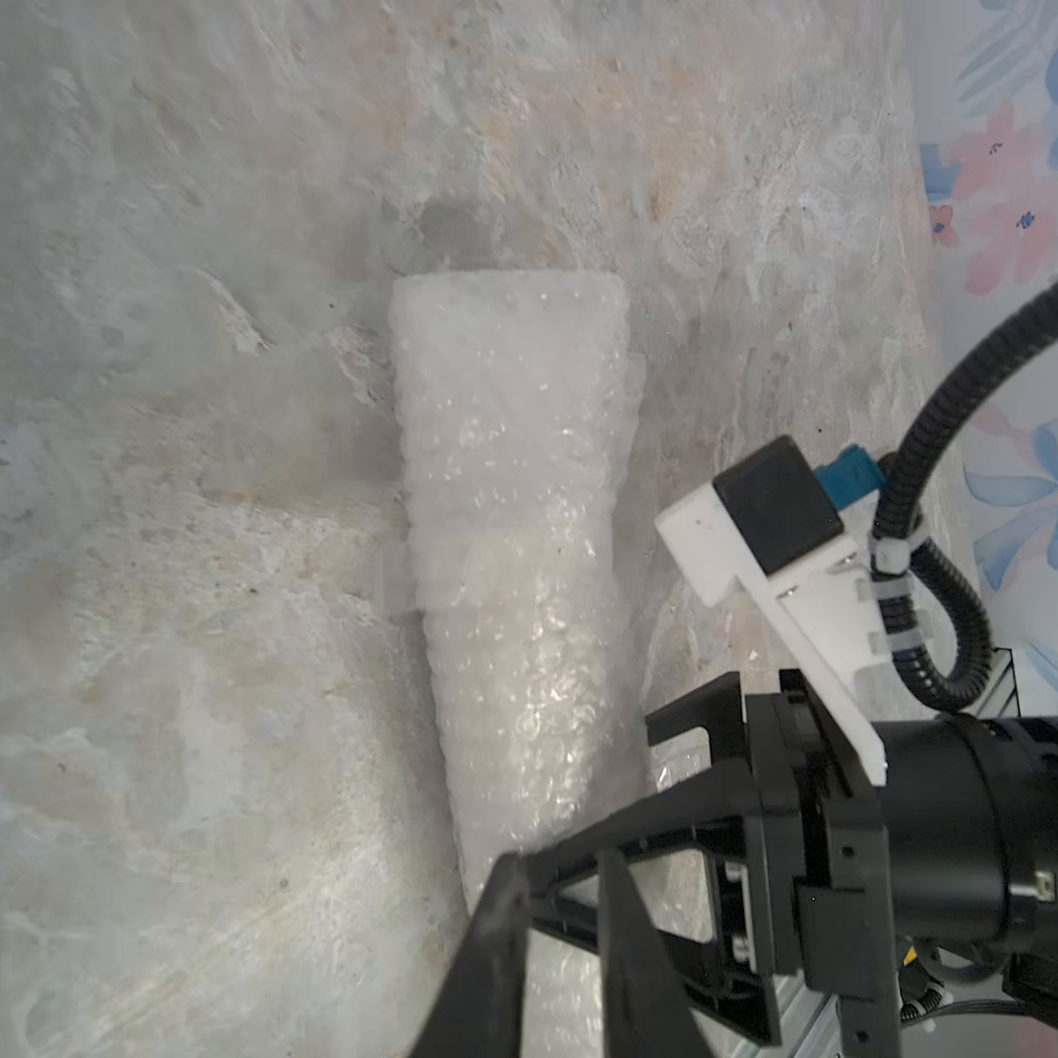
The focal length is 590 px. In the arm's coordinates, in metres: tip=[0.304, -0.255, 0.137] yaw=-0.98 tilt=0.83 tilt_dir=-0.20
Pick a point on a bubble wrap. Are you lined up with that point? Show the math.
Bubble wrap: pixel (518, 372)
Where the gripper would land, going straight down: (328, 727)
Offset right in the image ≈ 0.034 m
Offset up in the image ≈ 0.100 m
Image right, in the arm's axes = (cos(yaw), sin(yaw)) = (cos(-0.98), sin(-0.98)) = (0.557, -0.830)
Image up, in the arm's axes = (-sin(yaw), cos(yaw)) = (0.830, 0.557)
Move = offset right × image right + offset up × image up = 0.034 × (0.557, -0.830) + 0.100 × (0.830, 0.557) = (0.102, 0.027) m
Goal = tip + move = (0.304, -0.255) + (0.102, 0.027) = (0.406, -0.228) m
Distance to move = √(0.102² + 0.027²) = 0.106 m
Lined up (within 0.02 m)? 0.106 ≥ 0.02, so no
